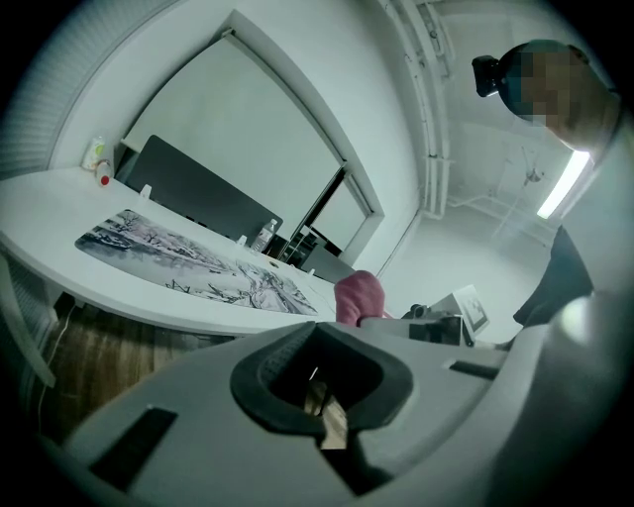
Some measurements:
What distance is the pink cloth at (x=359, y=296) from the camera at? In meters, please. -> Roughly 0.172 meters.
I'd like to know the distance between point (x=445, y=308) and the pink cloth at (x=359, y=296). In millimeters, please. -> Looks like 124 millimeters.
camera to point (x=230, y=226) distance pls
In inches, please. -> Around 28.1 inches.
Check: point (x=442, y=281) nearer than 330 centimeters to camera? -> Yep.
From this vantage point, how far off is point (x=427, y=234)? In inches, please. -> It's 97.3 inches away.
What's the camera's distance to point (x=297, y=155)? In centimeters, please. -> Its depth is about 94.5 centimeters.
